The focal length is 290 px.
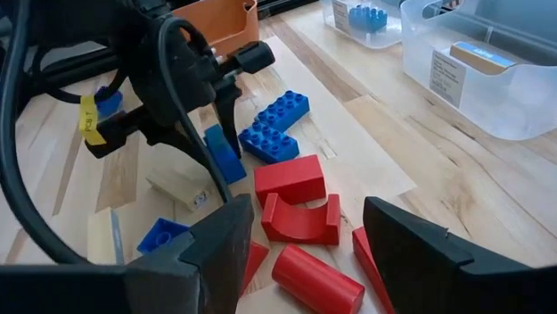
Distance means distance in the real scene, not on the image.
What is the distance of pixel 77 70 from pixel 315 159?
575 mm

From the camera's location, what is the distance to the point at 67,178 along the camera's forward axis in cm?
37.5

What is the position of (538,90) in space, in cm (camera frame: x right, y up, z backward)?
(20.7, 5.3, -22.5)

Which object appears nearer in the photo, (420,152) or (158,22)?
(158,22)

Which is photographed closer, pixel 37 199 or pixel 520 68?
pixel 520 68

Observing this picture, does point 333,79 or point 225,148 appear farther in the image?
point 333,79

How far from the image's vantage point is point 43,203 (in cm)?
34.9

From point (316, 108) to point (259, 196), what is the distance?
16.1 cm

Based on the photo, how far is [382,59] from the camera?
418mm

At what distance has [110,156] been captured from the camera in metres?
0.390

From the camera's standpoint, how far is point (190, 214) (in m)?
0.289

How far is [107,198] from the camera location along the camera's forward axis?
33.3cm

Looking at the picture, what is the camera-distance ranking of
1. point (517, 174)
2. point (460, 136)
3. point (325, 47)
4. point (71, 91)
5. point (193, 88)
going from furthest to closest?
1. point (71, 91)
2. point (325, 47)
3. point (460, 136)
4. point (517, 174)
5. point (193, 88)

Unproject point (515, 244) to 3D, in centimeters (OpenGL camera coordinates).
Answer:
(16.9, -6.3, -20.1)

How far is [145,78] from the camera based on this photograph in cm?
22.1

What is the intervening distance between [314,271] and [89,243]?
0.214 metres

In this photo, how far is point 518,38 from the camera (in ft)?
1.129

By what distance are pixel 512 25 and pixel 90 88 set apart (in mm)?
681

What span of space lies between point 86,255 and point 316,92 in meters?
0.317

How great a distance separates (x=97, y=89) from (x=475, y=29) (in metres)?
0.630

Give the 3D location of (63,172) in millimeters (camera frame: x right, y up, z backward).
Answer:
(-282, -21, -387)

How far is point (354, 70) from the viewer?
0.413 metres

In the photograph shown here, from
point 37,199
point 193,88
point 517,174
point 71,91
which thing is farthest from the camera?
point 71,91
